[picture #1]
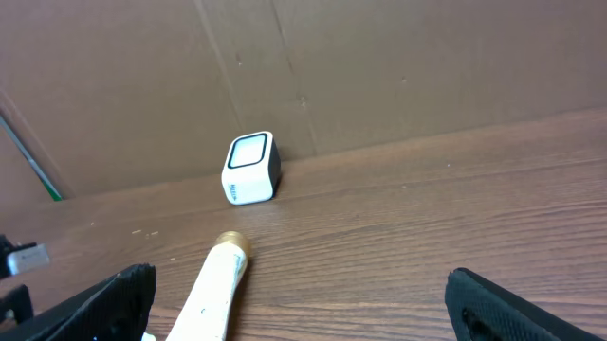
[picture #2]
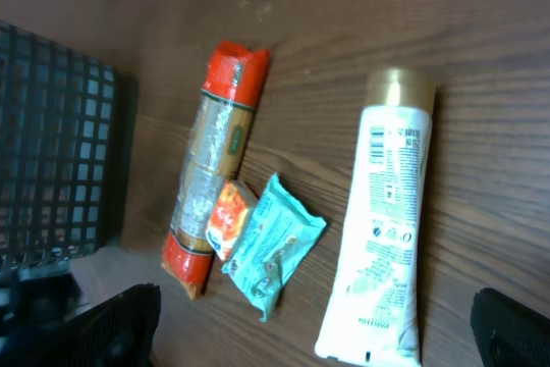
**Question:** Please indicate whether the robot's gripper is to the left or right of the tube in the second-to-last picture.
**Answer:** right

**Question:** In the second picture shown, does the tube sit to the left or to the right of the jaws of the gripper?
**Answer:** right

